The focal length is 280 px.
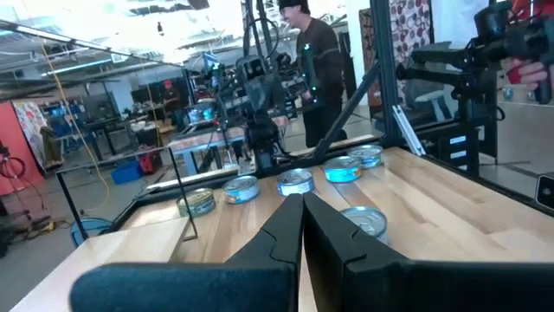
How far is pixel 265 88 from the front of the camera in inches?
21.69

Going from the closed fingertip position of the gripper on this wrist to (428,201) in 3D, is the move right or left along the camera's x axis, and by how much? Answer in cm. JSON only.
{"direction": "right", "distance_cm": 24.6}

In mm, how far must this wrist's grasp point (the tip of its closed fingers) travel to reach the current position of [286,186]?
503

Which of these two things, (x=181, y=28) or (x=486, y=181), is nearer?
(x=486, y=181)

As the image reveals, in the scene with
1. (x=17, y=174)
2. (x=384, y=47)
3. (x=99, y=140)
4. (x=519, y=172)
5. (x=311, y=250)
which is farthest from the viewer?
(x=99, y=140)

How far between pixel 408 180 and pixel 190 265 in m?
0.602

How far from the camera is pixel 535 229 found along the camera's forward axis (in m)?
0.358

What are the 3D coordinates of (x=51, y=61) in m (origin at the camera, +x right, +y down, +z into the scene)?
(-3.280, -1.394, 4.009)

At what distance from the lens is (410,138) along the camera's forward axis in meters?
0.716

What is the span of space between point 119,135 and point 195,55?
5.658ft

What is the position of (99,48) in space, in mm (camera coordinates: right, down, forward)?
(-2612, -1614, 4061)

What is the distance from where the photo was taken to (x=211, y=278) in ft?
0.115

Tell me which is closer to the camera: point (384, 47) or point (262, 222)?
point (262, 222)

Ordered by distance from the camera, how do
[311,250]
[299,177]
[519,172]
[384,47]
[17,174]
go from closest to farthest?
[311,250] < [299,177] < [384,47] < [519,172] < [17,174]

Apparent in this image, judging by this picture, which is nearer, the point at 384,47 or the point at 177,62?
the point at 384,47

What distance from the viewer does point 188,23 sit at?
4131 mm

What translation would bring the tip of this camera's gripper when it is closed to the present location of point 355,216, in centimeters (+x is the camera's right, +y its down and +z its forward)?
(10.6, 6.8, 31.5)

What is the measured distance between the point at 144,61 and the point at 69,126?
1.518 m

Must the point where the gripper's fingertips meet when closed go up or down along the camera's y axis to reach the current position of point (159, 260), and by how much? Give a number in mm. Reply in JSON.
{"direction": "down", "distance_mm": 128}

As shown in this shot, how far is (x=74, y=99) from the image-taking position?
4176 millimetres

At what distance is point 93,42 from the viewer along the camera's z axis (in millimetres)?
4034

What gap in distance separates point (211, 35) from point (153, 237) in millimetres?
4321

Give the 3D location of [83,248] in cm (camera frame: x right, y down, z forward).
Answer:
(-34.8, 16.0, 49.6)

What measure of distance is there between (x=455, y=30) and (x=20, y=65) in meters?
5.432

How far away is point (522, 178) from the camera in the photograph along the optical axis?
2.046 metres

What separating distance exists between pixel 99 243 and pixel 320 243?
1.807 ft

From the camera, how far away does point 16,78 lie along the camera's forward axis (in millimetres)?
4016
